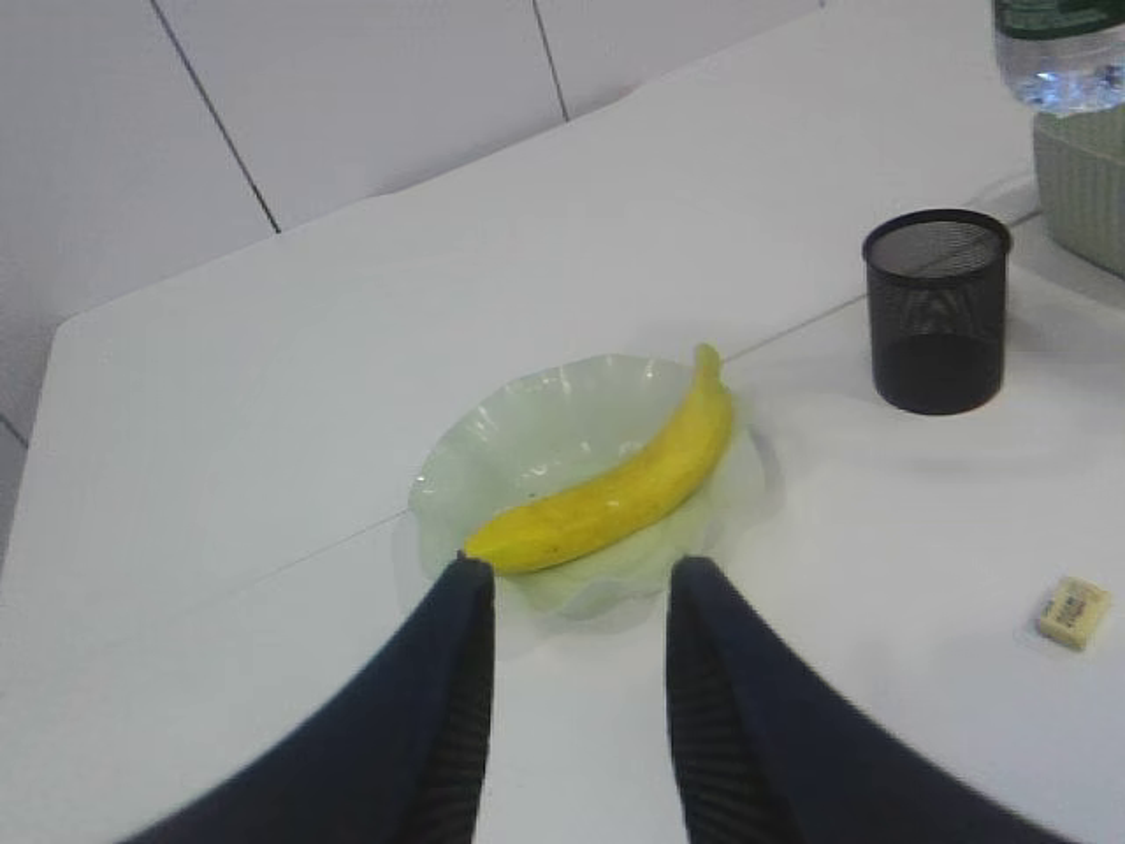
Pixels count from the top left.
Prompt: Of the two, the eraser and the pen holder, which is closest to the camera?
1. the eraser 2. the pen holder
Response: 1

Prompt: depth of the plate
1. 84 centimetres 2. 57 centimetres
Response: 2

